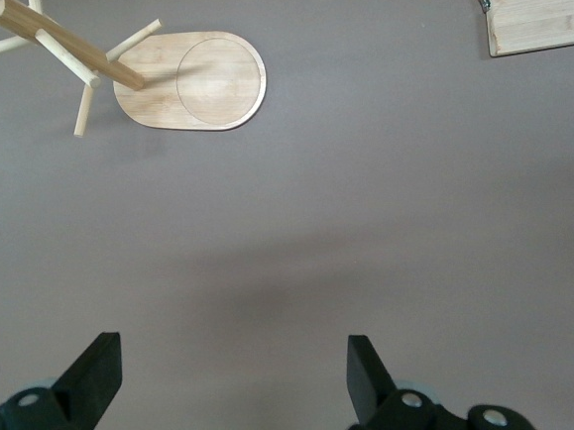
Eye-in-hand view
If I wanted my jaws lined up with the light wooden board near 204,77, how far would I slide sideways? 6.8 cm to the left
For the gripper to line up with the light wooden board near 204,77, what vertical move in the gripper's frame is needed? 19.6 cm up
So how far away from us is the light wooden board near 204,77 in this picture? 54.0 cm
